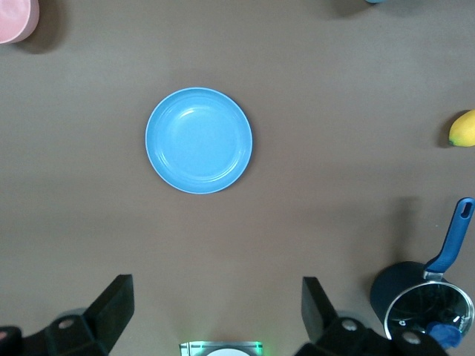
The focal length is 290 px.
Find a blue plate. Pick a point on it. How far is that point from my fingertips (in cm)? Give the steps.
Where the fingertips would meet: at (220, 283), depth ≈ 16.4 cm
Blue plate: at (198, 140), depth ≈ 55.1 cm
Forward = object depth - fingertip depth = 55.1 - 16.4 = 38.7 cm
Right of the fingertips ≈ -6.7 cm
Down from the fingertips ≈ -13.4 cm
Total distance = √(forward² + right² + down²) = √(38.7² + (-6.7)² + (-13.4)²) = 41.5 cm
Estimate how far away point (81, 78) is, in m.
0.53
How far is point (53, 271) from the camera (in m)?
0.63
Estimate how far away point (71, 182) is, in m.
0.58
